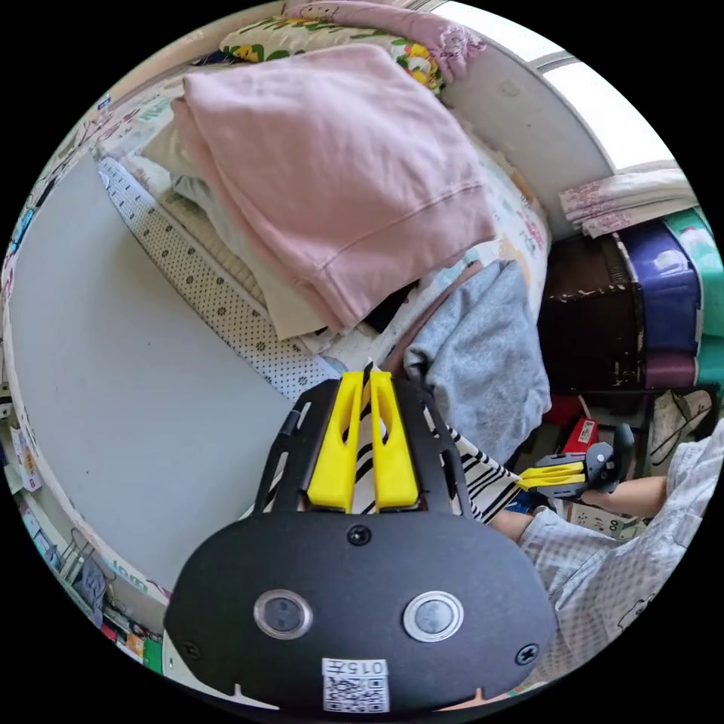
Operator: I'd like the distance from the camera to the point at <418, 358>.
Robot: Approximately 9.5 in.
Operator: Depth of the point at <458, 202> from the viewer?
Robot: Approximately 7.0 in.
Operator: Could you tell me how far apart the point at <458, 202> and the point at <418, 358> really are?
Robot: Approximately 7.5 in.
